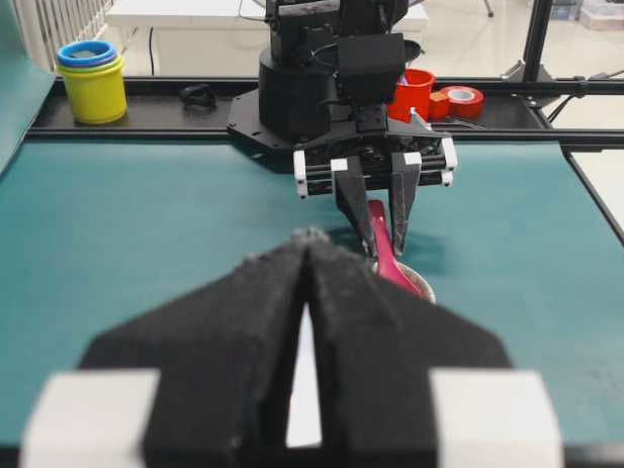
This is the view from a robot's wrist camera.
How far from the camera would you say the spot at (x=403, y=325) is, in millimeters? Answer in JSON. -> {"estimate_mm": 73}
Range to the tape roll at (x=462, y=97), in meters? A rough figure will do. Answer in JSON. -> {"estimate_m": 0.87}
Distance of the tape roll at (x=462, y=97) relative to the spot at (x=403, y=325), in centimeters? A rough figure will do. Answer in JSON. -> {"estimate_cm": 85}
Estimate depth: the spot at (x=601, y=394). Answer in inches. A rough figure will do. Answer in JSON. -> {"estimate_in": 19}
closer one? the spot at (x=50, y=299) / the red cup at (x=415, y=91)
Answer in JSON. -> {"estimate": "spot at (x=50, y=299)"}
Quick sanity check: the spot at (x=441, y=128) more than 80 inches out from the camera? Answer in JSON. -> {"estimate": false}
